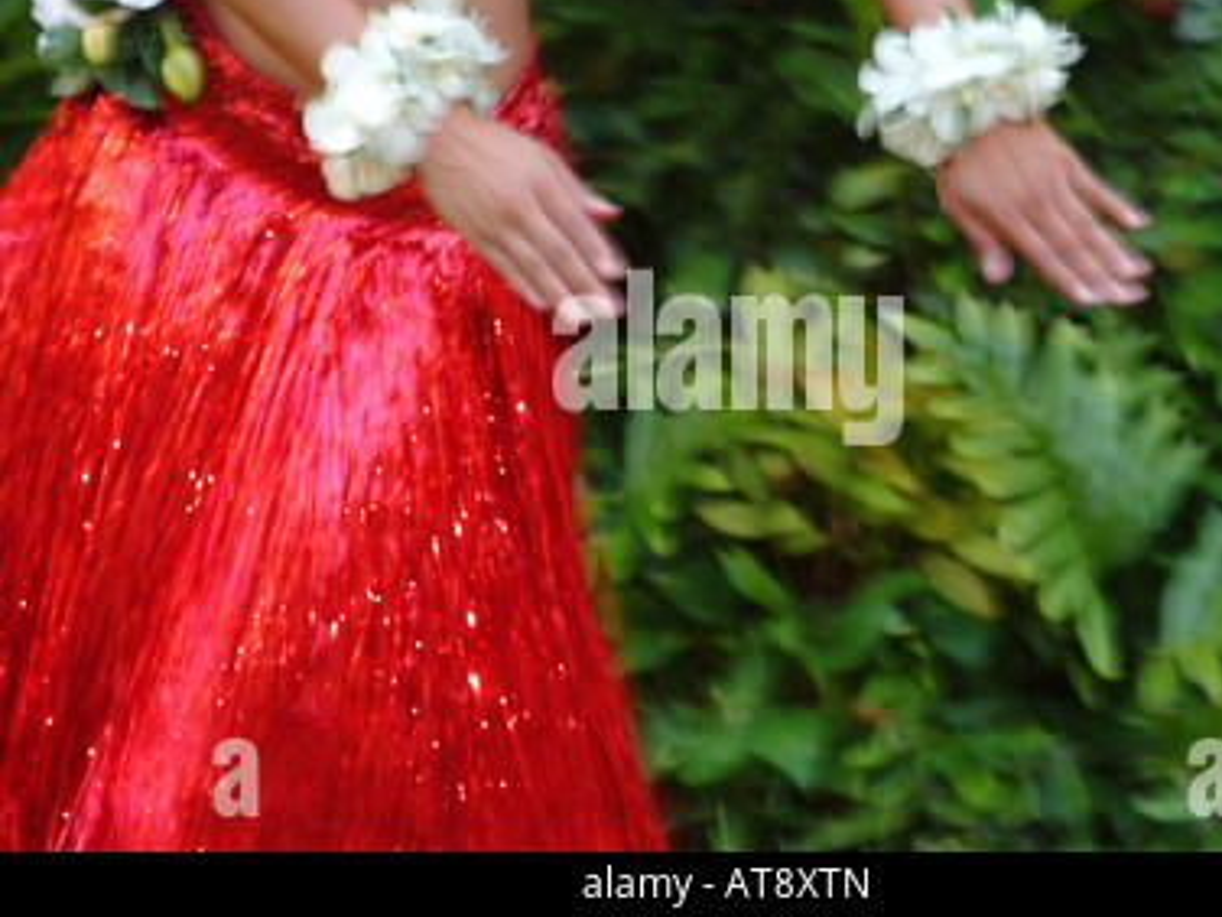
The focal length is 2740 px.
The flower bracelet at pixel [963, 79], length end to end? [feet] 0.4 feet
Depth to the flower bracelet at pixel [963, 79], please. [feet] 5.0 feet
